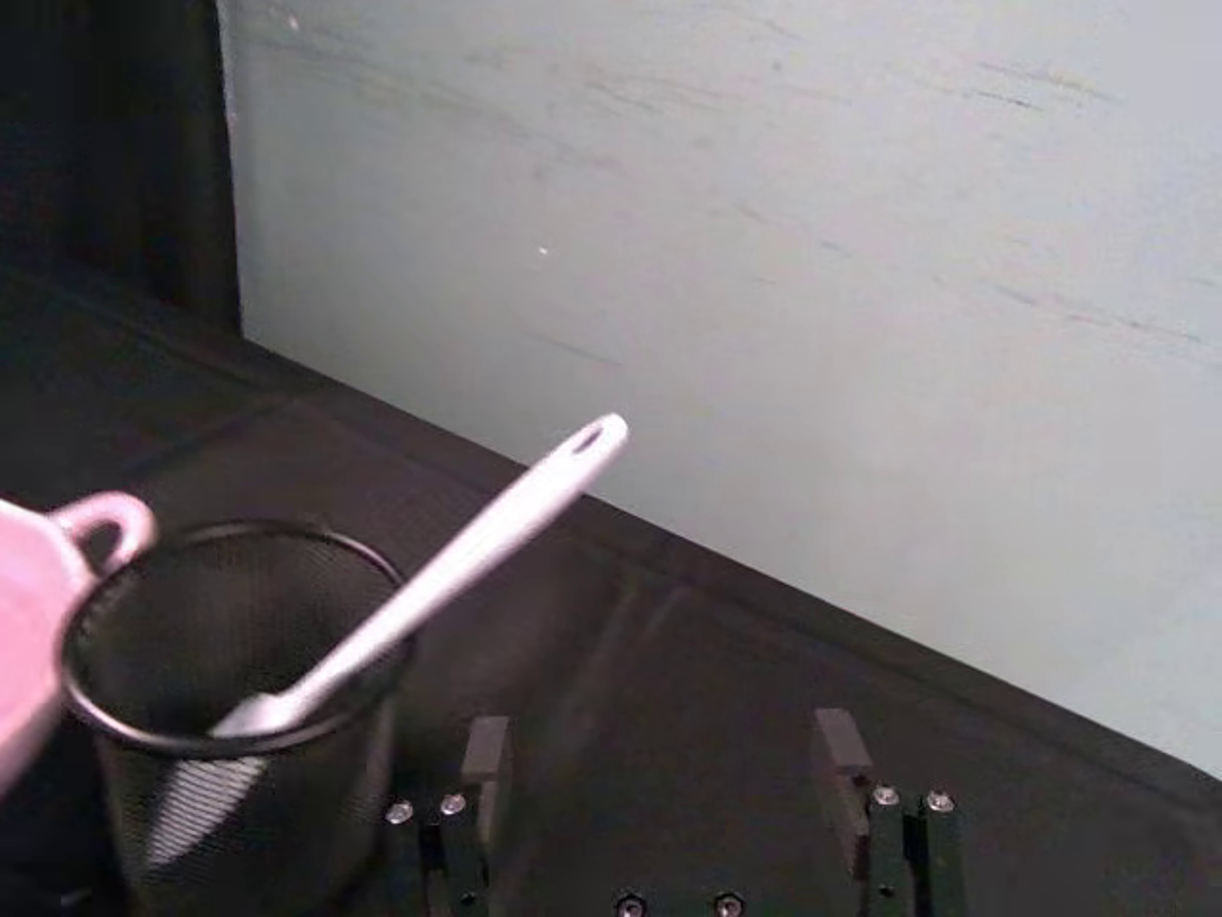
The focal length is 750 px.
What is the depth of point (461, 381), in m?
0.856
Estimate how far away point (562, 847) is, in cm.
28.1
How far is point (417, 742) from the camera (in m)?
0.308
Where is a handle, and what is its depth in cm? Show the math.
Pixel: (541, 495)
Edges: (444, 547), (475, 582)
Apparent span = sqrt((475 - 444)^2 + (582 - 547)^2) = 47 px
Actual span: about 1.3 cm
Distance = focal length * actual span / apparent span = 750 * 1.3 / 47 = 20.7 cm
